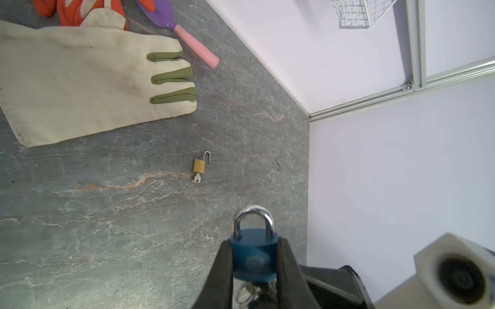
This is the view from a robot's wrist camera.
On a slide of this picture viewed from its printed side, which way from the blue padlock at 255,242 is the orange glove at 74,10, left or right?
left
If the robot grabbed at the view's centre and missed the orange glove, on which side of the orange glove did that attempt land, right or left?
right
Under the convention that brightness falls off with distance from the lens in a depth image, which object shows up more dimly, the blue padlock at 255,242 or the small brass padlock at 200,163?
the small brass padlock
